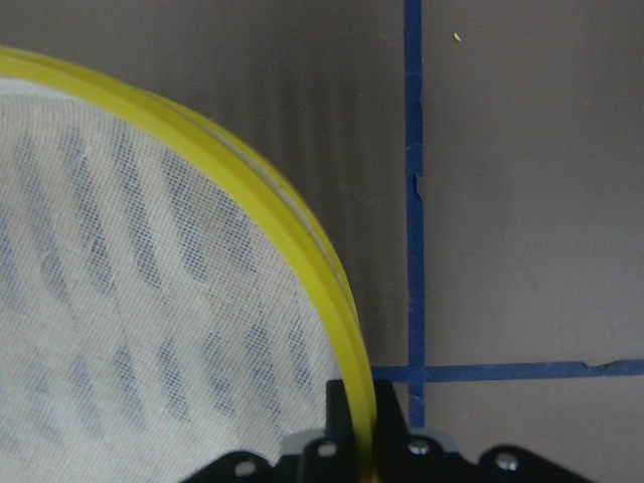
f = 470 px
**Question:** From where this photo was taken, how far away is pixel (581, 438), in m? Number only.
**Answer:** 0.290

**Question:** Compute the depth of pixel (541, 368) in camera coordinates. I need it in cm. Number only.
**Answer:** 28.5

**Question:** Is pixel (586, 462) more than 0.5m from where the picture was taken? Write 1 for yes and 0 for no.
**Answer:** 0

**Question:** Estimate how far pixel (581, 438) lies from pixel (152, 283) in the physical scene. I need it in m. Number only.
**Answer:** 0.277

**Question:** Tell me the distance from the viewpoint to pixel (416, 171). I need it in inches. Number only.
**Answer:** 10.7

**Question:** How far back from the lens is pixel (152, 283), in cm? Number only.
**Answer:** 15.8

